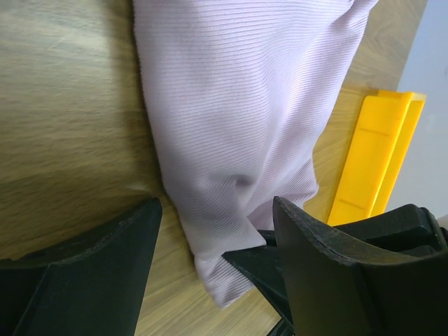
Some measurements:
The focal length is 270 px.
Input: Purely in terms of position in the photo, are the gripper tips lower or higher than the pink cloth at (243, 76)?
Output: lower
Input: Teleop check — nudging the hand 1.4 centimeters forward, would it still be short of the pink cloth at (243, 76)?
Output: yes
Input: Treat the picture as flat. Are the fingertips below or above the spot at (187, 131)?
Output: below
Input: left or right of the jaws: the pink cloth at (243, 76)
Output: right
